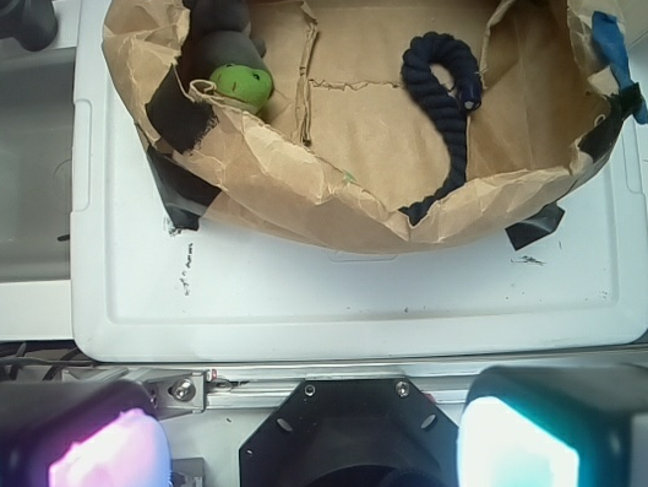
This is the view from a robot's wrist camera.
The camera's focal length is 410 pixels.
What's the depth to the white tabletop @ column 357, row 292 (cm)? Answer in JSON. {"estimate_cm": 27.5}
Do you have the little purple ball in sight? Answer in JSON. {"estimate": false}
